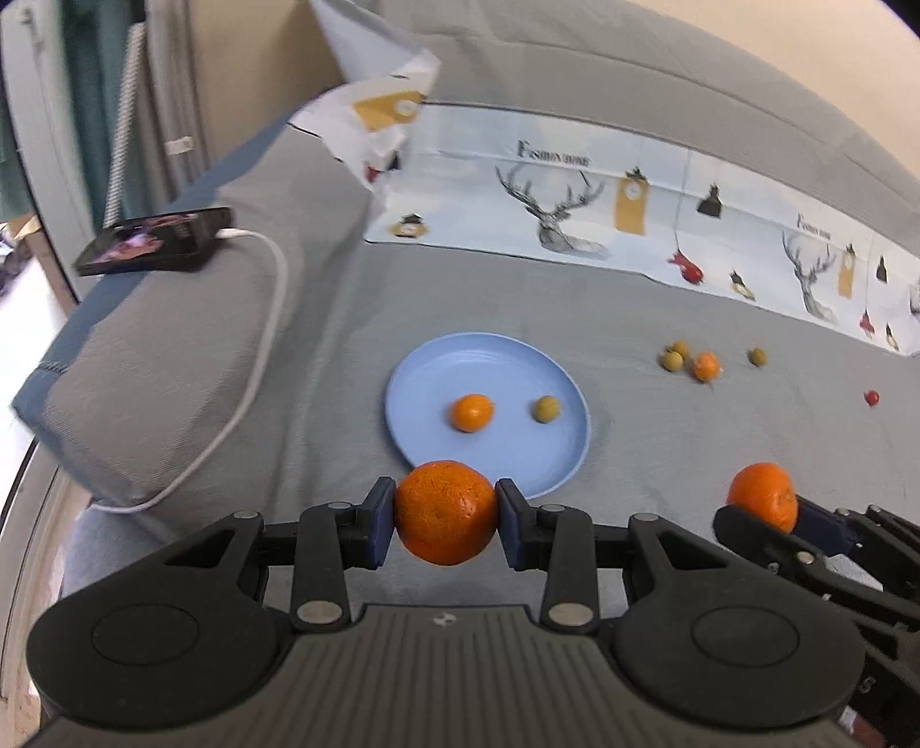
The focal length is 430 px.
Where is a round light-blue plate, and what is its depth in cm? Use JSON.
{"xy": [506, 370], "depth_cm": 44.2}
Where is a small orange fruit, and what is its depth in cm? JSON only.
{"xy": [471, 413], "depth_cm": 38.0}
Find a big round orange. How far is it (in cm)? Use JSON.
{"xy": [445, 512], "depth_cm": 12.4}
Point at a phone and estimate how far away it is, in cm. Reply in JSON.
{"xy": [171, 240], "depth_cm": 27.1}
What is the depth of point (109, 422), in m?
0.188
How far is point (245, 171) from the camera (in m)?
0.375
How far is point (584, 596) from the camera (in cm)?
6.5
